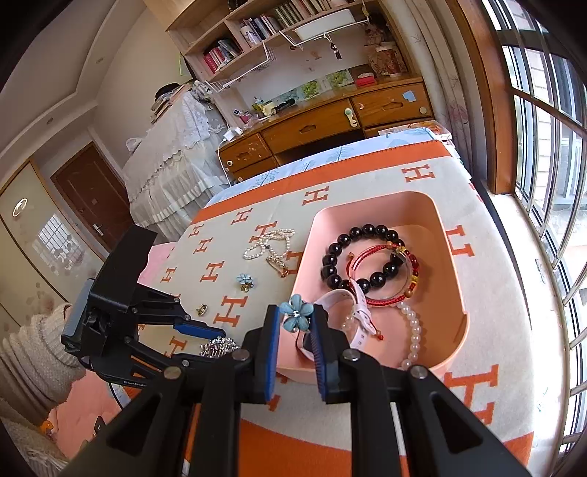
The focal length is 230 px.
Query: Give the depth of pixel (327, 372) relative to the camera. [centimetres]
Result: I'd estimate 7.2 cm.
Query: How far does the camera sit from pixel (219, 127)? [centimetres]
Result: Roughly 128.3 cm.
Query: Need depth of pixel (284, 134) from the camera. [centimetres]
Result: I'd say 100.8 cm.
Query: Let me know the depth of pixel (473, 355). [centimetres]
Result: I'd estimate 11.2 cm.
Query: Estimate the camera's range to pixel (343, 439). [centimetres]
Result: About 11.8 cm.
